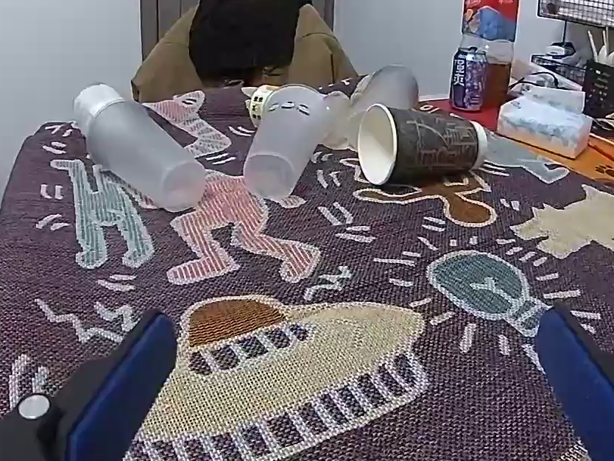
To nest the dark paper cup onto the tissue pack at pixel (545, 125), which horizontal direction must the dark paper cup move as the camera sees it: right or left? right
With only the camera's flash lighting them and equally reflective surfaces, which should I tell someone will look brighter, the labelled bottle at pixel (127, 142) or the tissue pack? the labelled bottle
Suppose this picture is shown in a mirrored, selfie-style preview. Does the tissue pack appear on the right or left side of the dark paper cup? left
